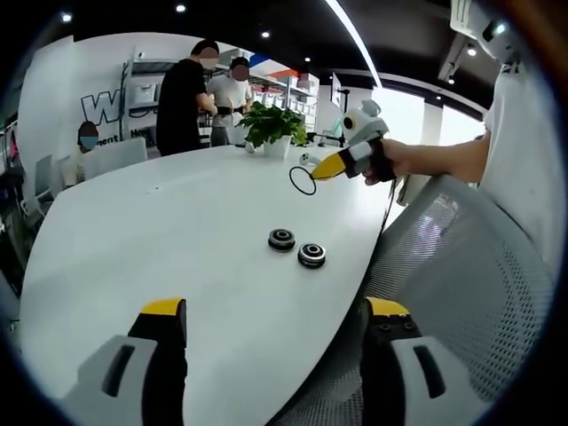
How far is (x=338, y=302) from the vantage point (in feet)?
0.696

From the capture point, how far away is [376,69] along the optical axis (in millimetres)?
3228

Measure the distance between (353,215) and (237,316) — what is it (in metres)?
0.356

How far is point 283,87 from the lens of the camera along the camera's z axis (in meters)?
3.257

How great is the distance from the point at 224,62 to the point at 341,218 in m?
3.092

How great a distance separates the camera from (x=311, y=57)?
3634 millimetres

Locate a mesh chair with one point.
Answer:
(443, 265)

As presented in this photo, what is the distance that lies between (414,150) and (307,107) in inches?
185.66

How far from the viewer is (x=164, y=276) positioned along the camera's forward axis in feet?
0.710

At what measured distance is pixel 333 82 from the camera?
167.4 centimetres

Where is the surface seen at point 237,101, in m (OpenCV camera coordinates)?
(-0.406, -1.077, 1.485)

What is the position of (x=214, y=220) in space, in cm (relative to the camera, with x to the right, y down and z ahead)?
(-13.4, 0.8, 36.0)

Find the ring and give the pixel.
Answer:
[303,179]

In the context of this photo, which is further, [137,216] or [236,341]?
[137,216]

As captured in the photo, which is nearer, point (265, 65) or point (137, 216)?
point (137, 216)

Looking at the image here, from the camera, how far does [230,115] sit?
1.458 meters

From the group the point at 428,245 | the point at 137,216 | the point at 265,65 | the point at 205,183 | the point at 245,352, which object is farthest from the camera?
the point at 265,65

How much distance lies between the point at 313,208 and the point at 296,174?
0.954 feet

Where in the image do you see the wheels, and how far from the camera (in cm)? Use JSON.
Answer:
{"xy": [281, 240], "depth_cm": 29.2}

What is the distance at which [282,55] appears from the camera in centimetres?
318.2
